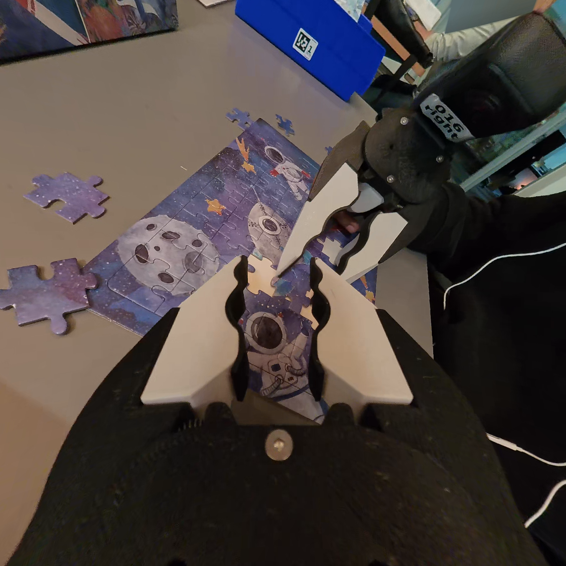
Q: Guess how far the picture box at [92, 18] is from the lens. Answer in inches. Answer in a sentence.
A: The z-distance from the camera to the picture box at [92, 18] is 8 inches.
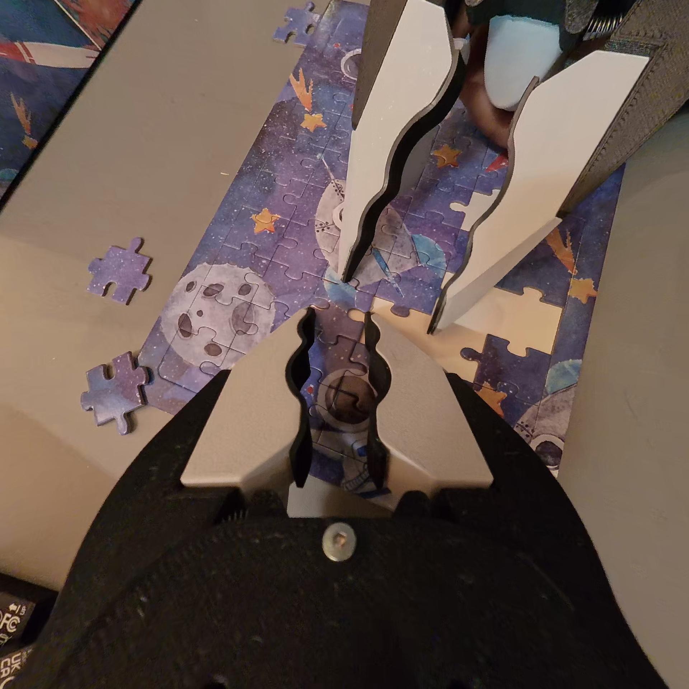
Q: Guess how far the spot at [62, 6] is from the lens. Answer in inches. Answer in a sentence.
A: The z-distance from the camera to the spot at [62, 6] is 7 inches.
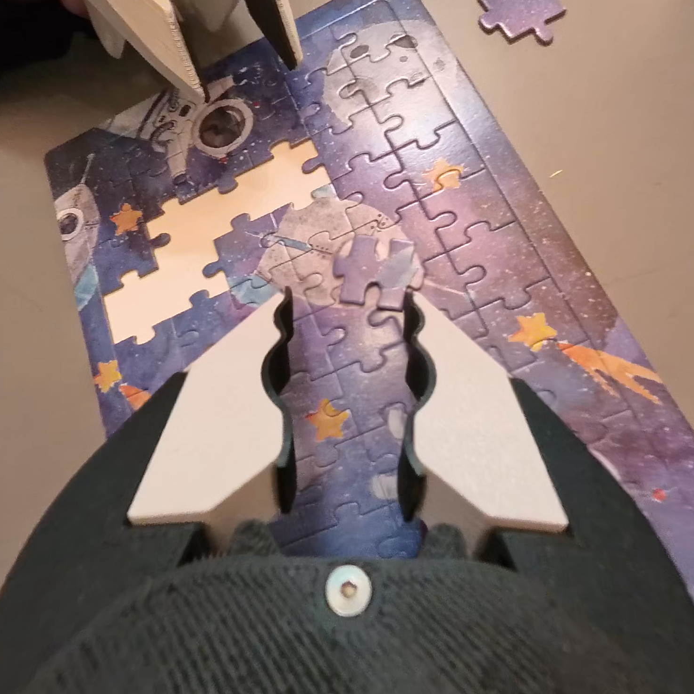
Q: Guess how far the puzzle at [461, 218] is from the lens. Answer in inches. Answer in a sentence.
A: The z-distance from the camera to the puzzle at [461, 218] is 6 inches.
